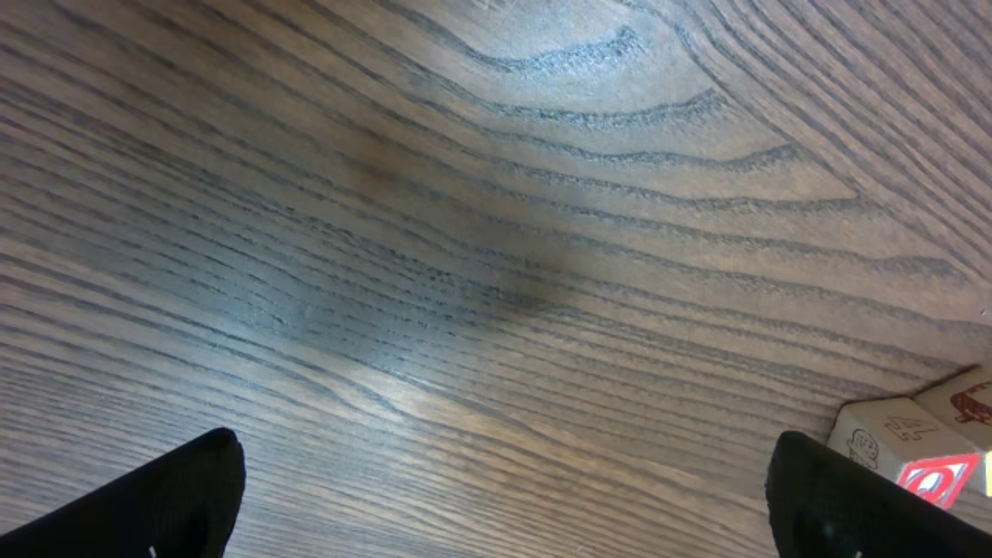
If I'm looking through this camera, how far away is the red-faced cube at (893, 439), in cm? No need to be exact.
18 centimetres
Relative to the hand, does the red-faced cube at (893, 439) fall on the left or right?
right
